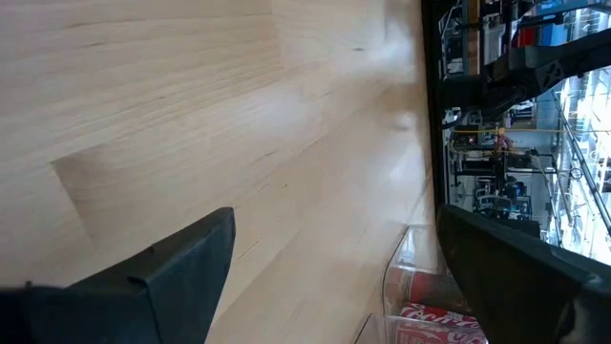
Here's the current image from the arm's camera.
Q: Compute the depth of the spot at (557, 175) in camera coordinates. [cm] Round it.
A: Around 404 cm.
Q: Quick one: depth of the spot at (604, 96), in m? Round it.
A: Around 3.68 m.
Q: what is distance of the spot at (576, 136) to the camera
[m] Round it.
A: Around 3.89 m.
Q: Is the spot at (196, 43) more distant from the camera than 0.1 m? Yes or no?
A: Yes.
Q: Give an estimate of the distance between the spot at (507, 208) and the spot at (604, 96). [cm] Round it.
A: Around 171 cm.
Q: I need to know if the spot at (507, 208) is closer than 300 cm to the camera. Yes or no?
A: No.
